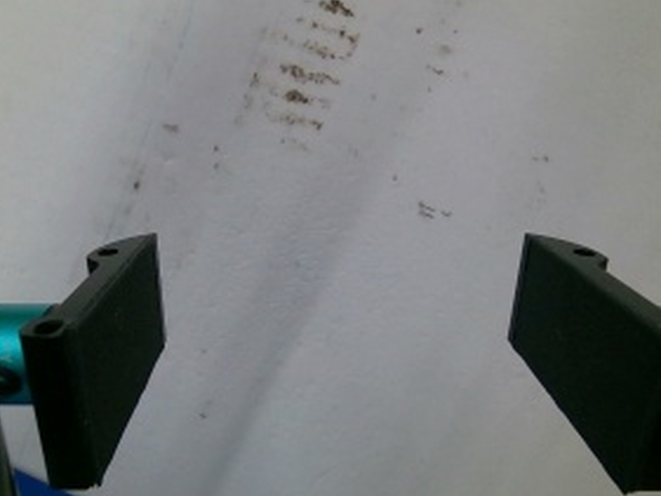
what is distance between the spot at (203, 146) and the spot at (450, 443)
Use cm. Roughly is fine. Just the number.
18

Depth estimate for the spot at (624, 471), please. Use cm. Roughly is fine. Just the number.
8

If I'm looking through this camera, how far away is the spot at (450, 443) (cm)? Roughly is fine. Just the number.
25

Depth of the spot at (502, 405) from the viewer (cm)? Roughly is fine. Just the number.
25

How far does the spot at (502, 405) sit from the spot at (624, 471) (cm)? Roughly is fine. Just the number.
18

Give me the depth of the spot at (208, 410). Use cm. Roughly is fine. Just the number.
24

how far away is the spot at (473, 400) from the camera in this shot
Use cm. Roughly is fine. Just the number.
25

